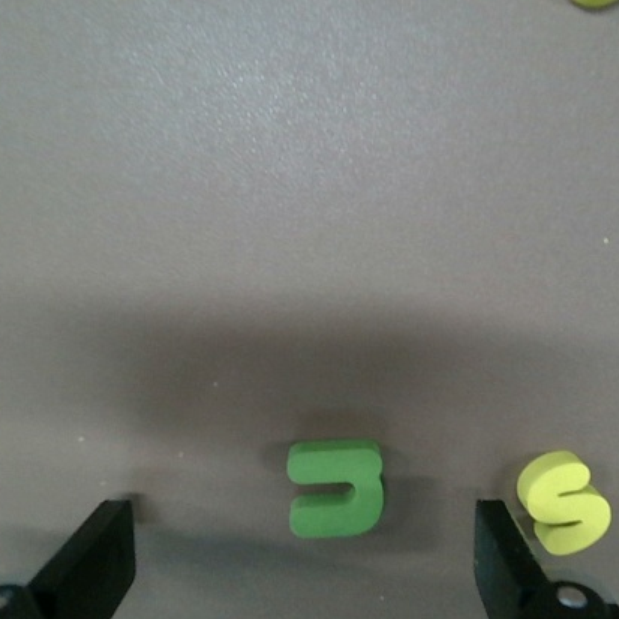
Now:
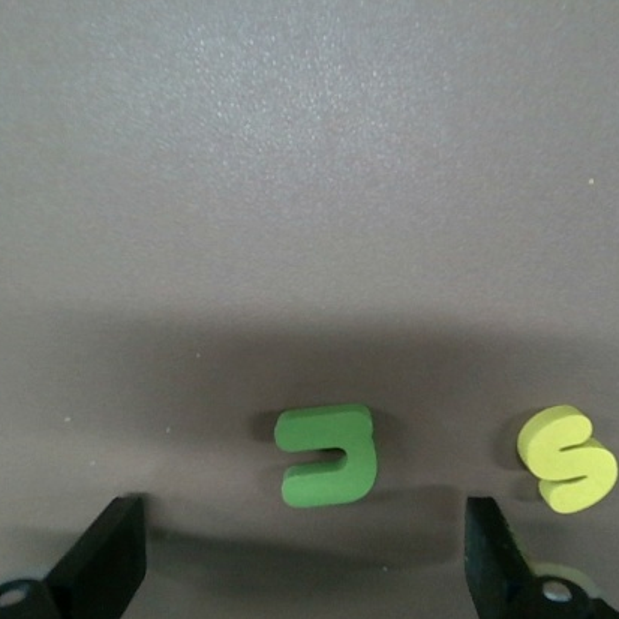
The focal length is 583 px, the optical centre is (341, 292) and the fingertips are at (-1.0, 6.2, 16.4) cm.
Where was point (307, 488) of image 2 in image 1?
[314, 520]
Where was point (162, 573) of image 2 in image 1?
[155, 569]
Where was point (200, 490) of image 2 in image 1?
[195, 493]
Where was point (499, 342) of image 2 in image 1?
[505, 363]
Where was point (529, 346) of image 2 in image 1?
[533, 374]
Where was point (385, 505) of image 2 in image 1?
[388, 538]
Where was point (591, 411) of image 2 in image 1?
[589, 459]
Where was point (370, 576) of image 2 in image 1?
[371, 603]
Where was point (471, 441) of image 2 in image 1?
[473, 479]
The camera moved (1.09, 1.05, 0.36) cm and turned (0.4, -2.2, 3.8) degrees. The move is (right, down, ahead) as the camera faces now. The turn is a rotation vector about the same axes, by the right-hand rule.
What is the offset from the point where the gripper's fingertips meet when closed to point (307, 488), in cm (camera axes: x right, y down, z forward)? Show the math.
Match in image 1: (314, 520)
Lens distortion: small
Without the rotation = (314, 520) rotated by (-0.4, 2.2, -3.8) degrees = (352, 525)
Shift in x = 352 − 307 = 45 px
Pixels from centre = 352 − 341 = 11 px
Depth = (focal length × move right − pixels from centre × move ahead) / shift = (583 × 1.09 − 11 × 0.36) / 45 = (635.47 − 3.96) / 45 = 631.51 / 45 = 14.0 cm
Right of the camera = (x − centre x) × depth / focal length = (307 − 341) × 14.0 / 583 = -0.8 cm
Down from the camera = (y − centre y) × depth / focal length = (488 − 292) × 14.0 / 583 = 4.7 cm
Offset = (right, down, depth) − fingertips = (-0.8, 4.7, 14.0) − (-1.0, 6.2, 16.4) = (0.2, -1.5, -2.4) cm
Would the fingertips close on that exact spot? maybe
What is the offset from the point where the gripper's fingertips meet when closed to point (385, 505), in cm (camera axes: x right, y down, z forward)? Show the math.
Match in image 1: (388, 538)
Lens distortion: small
Without the rotation = (388, 538) rotated by (-0.4, 2.2, -3.8) degrees = (427, 539)
Shift in x = 427 − 385 = 42 px
Pixels from centre = 427 − 341 = 86 px
Depth = (focal length × move right − pixels from centre × move ahead) / shift = (583 × 1.09 − 86 × 0.36) / 42 = (635.47 − 30.96) / 42 = 604.51 / 42 = 14.4 cm
Right of the camera = (x − centre x) × depth / focal length = (385 − 341) × 14.4 / 583 = 1.1 cm
Down from the camera = (y − centre y) × depth / focal length = (505 − 292) × 14.4 / 583 = 5.3 cm
Offset = (right, down, depth) − fingertips = (1.1, 5.3, 14.4) − (-1.0, 6.2, 16.4) = (2.1, -0.9, -2.0) cm
Would the fingertips close on that exact spot? maybe
